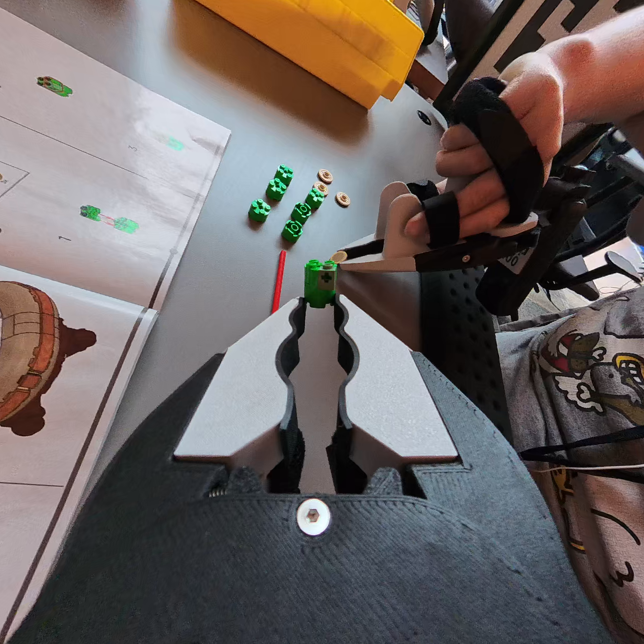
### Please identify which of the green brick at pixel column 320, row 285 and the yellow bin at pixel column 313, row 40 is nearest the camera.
The green brick, it seems.

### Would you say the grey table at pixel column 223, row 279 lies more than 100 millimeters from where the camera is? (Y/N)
Y.

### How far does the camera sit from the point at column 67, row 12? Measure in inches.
The depth is 8.9 inches.

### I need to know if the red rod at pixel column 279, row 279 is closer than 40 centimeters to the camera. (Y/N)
Y.

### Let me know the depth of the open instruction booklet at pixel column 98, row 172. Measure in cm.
Roughly 18.6 centimeters.

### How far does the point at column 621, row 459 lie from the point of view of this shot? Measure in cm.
Depth: 22.9 centimeters.

